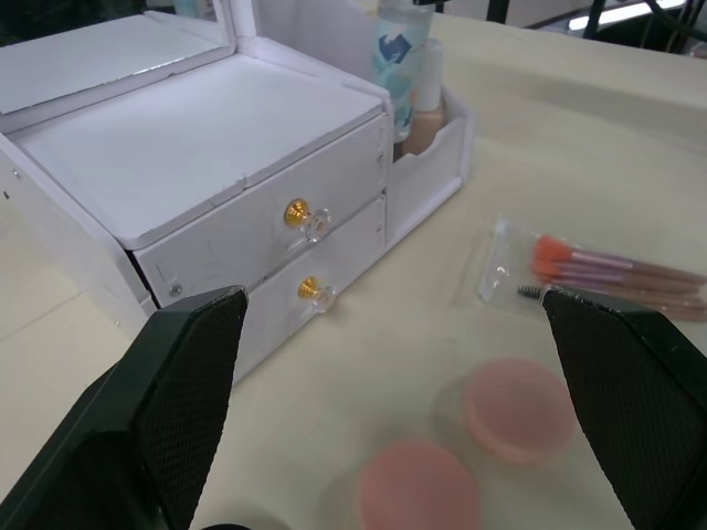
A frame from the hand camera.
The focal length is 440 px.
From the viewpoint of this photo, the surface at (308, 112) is 23 cm away.
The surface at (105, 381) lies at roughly 6 cm from the camera.
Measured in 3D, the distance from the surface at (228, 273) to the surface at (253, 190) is 4 cm.
